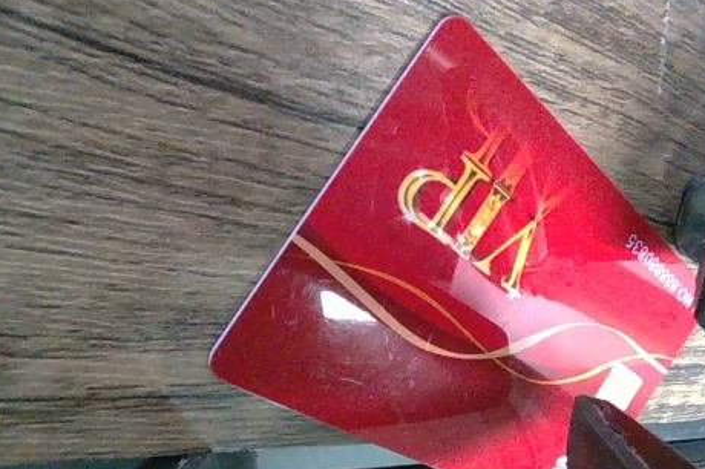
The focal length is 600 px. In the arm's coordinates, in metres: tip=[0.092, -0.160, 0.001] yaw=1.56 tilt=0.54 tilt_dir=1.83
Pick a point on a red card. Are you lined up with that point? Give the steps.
Red card: at (469, 281)
Spot straight below the gripper: (413, 437)
Error right in the image ≈ 0.008 m
Error up in the image ≈ 0.026 m
Image right, in the arm's axes = (cos(yaw), sin(yaw)) = (cos(1.56), sin(1.56)) = (0.011, 1.000)
Image up, in the arm's axes = (-sin(yaw), cos(yaw)) = (-1.000, 0.011)
Move = error right × image right + error up × image up = 0.008 × (0.011, 1.000) + 0.026 × (-1.000, 0.011) = (-0.026, 0.008) m
Goal = tip + move = (0.092, -0.160) + (-0.026, 0.008) = (0.066, -0.152) m
Length of the move = √((-0.026)² + 0.008²) = 0.027 m
Lined up (within 0.02 m)? 0.027 ≥ 0.02, so no
